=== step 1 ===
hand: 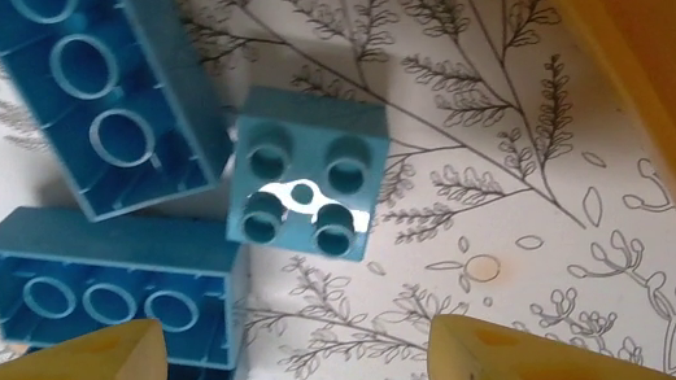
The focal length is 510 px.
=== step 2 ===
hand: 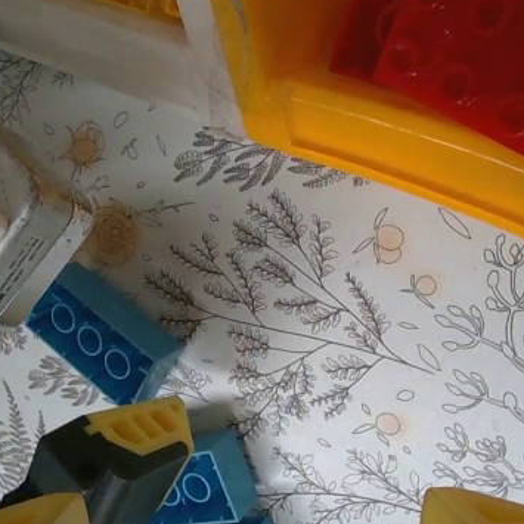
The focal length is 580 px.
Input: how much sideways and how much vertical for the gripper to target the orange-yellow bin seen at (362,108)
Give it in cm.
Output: Right 2.9 cm / up 5.3 cm
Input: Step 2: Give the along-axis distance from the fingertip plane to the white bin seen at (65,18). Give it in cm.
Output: 13.4 cm
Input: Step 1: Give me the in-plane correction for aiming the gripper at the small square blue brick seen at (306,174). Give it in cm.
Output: Right 0.2 cm / up 2.2 cm
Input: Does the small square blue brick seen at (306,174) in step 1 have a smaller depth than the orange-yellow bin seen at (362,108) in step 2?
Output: Yes
